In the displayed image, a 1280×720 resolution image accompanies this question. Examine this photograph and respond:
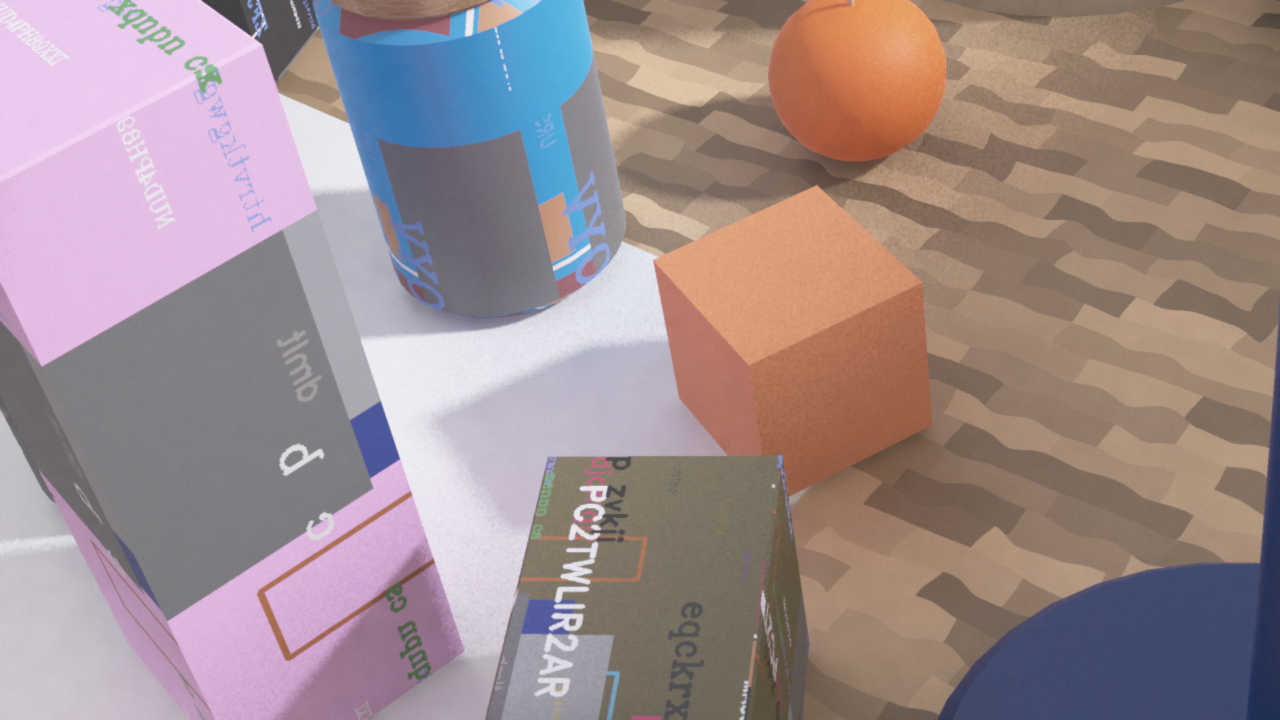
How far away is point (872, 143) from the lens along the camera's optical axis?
638 millimetres

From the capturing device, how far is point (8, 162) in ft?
1.228

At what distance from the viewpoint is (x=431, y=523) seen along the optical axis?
22.21 inches

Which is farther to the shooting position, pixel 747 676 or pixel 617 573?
pixel 617 573

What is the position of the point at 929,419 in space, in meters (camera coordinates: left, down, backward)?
(-0.084, 0.017, -0.561)

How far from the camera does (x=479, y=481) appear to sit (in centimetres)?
57.4

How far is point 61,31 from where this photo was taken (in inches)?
16.08

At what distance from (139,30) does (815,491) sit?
24.0 centimetres

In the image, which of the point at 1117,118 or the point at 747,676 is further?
the point at 1117,118

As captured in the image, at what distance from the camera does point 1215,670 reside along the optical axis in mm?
465

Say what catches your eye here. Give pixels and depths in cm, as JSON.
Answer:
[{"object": "block", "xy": [797, 338], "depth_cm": 51.7}]

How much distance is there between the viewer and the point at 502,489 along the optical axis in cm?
57.0

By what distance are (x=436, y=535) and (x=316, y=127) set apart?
0.741 feet

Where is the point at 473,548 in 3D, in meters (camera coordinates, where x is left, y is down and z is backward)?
(0.048, 0.054, -0.554)

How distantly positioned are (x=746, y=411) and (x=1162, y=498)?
11.7 centimetres

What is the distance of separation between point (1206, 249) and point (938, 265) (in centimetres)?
8.3

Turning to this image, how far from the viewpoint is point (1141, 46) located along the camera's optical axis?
0.688 m

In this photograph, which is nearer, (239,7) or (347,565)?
(347,565)
